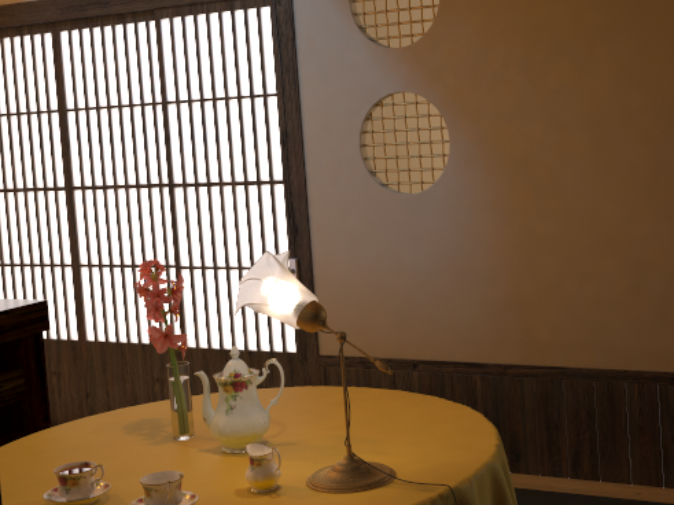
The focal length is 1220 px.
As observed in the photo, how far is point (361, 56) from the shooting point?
16.4 feet

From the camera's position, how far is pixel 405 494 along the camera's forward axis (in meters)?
2.57

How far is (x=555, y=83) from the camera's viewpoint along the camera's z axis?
454cm

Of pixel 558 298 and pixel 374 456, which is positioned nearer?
pixel 374 456

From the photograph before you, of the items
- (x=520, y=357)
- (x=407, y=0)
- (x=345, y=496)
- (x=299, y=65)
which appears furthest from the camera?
(x=407, y=0)

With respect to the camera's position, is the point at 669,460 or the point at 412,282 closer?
the point at 669,460

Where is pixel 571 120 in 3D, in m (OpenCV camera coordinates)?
(0.89, -0.50, 4.53)

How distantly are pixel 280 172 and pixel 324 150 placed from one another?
6.62ft

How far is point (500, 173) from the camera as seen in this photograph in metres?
4.72

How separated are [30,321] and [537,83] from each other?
2045mm

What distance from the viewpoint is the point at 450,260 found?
4896 mm

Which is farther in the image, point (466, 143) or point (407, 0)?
point (407, 0)

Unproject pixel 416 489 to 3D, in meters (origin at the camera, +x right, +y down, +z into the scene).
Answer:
(0.17, 0.50, 2.60)

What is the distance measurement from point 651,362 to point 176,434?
6.79 ft

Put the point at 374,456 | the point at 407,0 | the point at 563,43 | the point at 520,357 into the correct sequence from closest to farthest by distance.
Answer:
the point at 374,456 → the point at 563,43 → the point at 520,357 → the point at 407,0

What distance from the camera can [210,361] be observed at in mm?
5665

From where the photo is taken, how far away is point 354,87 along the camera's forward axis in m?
5.02

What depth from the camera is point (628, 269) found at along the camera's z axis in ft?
14.7

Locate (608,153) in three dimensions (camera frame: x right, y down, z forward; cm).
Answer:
(101, -37, 447)

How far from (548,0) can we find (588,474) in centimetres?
182

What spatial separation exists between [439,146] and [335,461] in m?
3.76

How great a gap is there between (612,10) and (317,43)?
51.5 inches

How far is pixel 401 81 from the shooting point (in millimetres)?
4901
